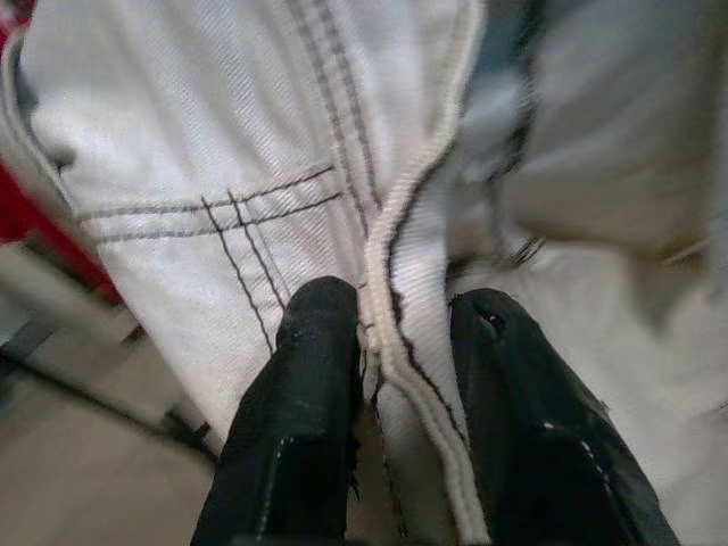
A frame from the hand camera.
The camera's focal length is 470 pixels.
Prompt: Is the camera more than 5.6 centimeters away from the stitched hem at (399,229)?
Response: Yes

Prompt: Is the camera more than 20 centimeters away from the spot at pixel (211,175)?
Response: No

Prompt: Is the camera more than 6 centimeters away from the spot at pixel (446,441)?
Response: Yes

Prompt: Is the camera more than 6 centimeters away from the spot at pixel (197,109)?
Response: Yes

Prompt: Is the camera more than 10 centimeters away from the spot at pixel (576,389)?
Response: No

